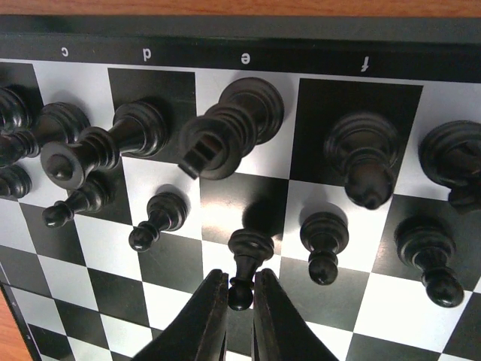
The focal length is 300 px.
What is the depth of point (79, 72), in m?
0.100
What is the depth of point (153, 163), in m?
0.108
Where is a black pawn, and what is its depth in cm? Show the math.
Pixel: (251, 247)
Edge pixels: (250, 230), (251, 303)
Size in the image = √((251 − 250)² + (303 − 230)²) = 73 px
Actual size ≈ 2.3 cm
Distance from the camera = focal length × actual size ÷ size in the image = 300 × 2.3 ÷ 73 = 9.5 cm
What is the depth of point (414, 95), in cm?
7.6
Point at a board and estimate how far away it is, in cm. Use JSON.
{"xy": [89, 298], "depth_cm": 15.7}
